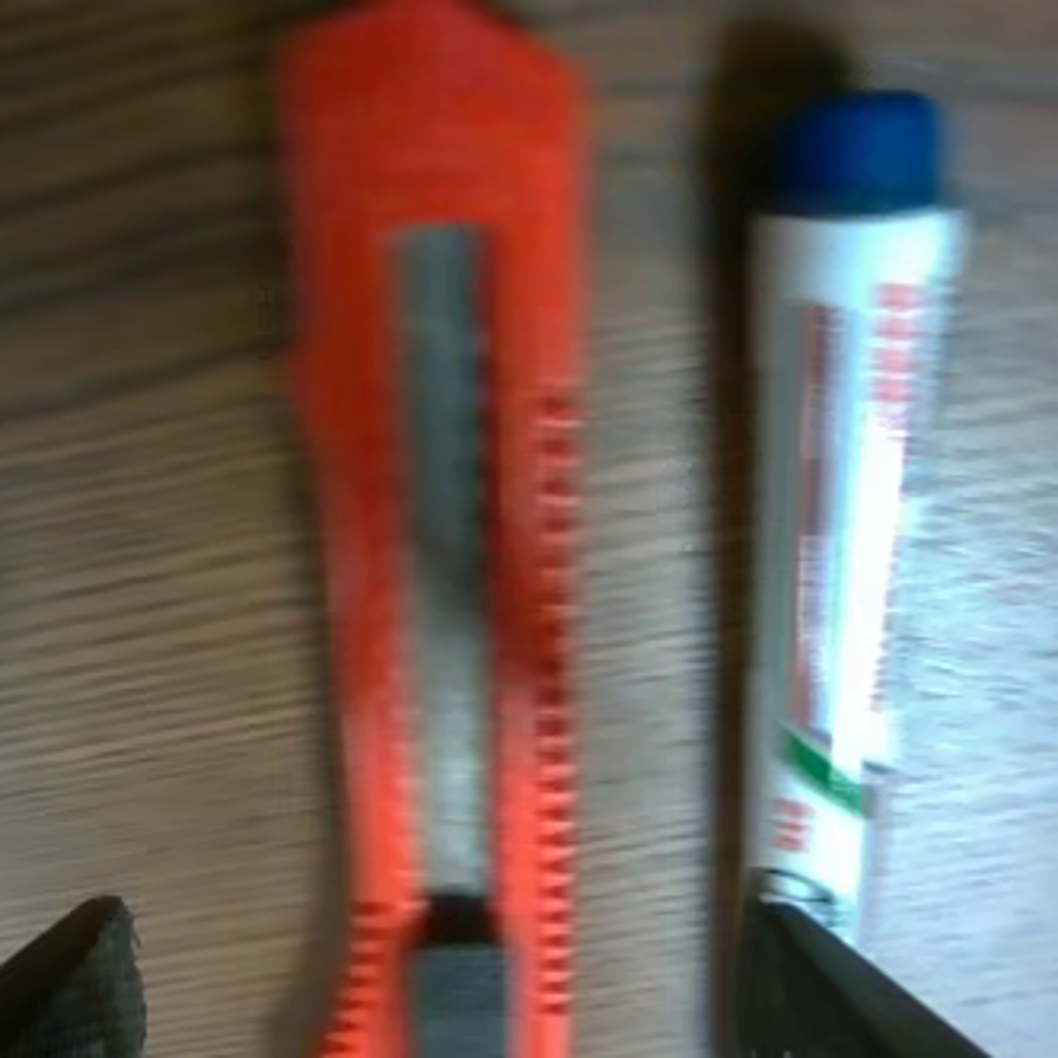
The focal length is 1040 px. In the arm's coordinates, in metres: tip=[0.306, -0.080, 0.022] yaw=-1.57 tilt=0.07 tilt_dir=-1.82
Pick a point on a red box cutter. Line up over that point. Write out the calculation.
Red box cutter: pixel (428, 97)
Going straight down, the gripper lands at: (428, 776)
Offset right in the picture ≈ -0.001 m
Offset up in the picture ≈ 0.071 m
Picture right, in the arm's axes = (cos(yaw), sin(yaw)) = (cos(-1.57), sin(-1.57)) = (0.001, -1.000)
Picture up, in the arm's axes = (-sin(yaw), cos(yaw)) = (1.000, 0.001)
Move = offset right × picture right + offset up × picture up = -0.001 × (0.001, -1.000) + 0.071 × (1.000, 0.001) = (0.071, 0.001) m
Target = tip + move = (0.306, -0.080) + (0.071, 0.001) = (0.377, -0.079) m
Length of the move = √(0.071² + 0.001²) = 0.071 m
Lined up before moving (within 0.02 m)? 0.071 ≥ 0.02, so no
